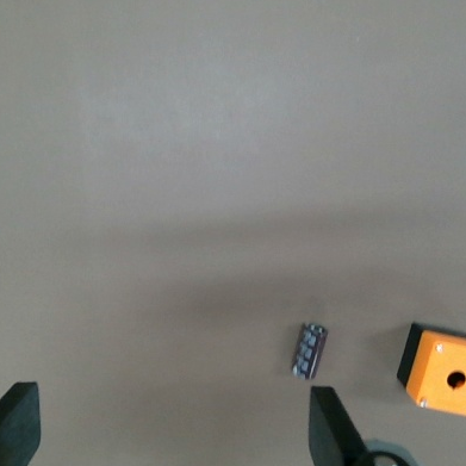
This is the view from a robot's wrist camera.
Tell me the sideways distance I'd have to cover to line up with the orange box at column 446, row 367. -> 10.8 inches right.
what's the forward distance to the orange box from the fingertips along the approach axis -> 12.7 inches.
